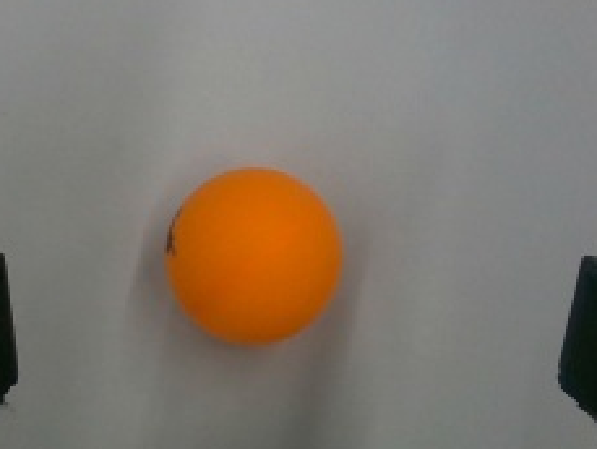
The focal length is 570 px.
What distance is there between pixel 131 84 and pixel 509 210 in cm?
11.1

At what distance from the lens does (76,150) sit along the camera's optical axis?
15.2cm

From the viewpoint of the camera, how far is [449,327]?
15.6 cm

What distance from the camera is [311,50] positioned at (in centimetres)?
16.4

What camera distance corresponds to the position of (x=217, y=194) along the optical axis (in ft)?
0.40

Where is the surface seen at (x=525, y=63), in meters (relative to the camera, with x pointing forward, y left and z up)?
(0.170, -0.064, 0.046)

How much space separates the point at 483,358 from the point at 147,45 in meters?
0.13

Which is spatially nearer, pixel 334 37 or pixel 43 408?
pixel 43 408

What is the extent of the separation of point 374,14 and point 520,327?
0.10 metres

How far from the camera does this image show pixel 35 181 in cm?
15.0

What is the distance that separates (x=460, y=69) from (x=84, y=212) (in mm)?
113

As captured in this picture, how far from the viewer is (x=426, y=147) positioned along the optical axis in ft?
0.54

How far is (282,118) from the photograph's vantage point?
0.526 feet

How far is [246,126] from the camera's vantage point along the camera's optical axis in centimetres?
15.9

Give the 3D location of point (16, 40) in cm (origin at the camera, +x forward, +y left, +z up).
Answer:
(15.6, 8.1, 5.3)

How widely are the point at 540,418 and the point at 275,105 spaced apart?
0.361ft

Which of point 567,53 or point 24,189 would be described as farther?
point 567,53

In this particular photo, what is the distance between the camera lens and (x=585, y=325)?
9.0 centimetres

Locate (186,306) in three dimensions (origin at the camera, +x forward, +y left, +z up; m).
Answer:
(0.121, 0.025, -0.018)

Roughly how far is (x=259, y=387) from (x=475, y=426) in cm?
5.8
